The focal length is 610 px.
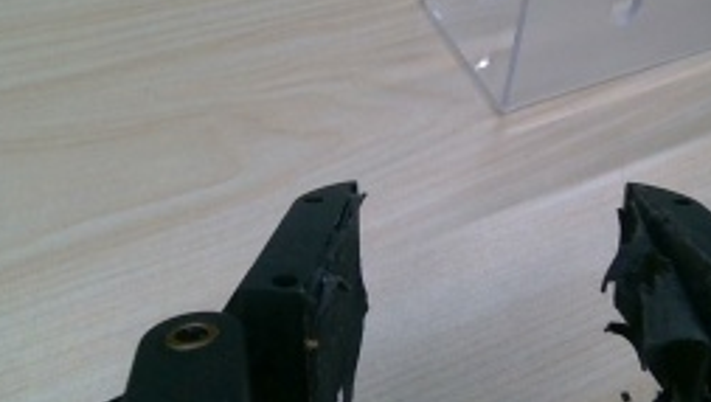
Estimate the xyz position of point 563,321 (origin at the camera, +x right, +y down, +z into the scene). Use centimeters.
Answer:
(5.4, 3.1, 15.2)

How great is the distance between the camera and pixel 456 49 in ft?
0.698

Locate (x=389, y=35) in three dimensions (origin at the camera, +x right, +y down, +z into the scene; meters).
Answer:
(0.013, -0.060, 0.221)

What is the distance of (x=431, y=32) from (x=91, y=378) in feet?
0.500

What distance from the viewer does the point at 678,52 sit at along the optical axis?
7.94 inches

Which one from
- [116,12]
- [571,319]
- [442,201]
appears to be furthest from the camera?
[116,12]

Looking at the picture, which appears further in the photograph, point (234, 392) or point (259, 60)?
point (259, 60)

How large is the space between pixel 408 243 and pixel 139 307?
0.071 m

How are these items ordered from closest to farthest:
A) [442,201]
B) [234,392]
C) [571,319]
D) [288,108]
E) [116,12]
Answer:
[234,392] → [571,319] → [442,201] → [288,108] → [116,12]

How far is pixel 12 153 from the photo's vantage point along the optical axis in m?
0.197

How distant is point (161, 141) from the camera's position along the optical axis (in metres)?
0.196

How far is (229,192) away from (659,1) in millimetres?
141

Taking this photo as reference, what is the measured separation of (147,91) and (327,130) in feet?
0.202

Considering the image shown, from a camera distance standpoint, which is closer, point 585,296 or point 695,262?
point 695,262

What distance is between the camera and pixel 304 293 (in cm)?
7.5

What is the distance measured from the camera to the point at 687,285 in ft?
0.256

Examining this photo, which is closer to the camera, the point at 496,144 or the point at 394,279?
the point at 394,279

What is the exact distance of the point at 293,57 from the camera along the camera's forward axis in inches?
8.52

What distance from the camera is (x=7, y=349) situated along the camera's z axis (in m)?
0.159

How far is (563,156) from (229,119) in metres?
0.106

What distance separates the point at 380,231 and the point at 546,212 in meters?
0.048

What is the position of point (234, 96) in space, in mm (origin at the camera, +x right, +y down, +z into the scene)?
(-38, -34, 206)

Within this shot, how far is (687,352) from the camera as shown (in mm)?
74
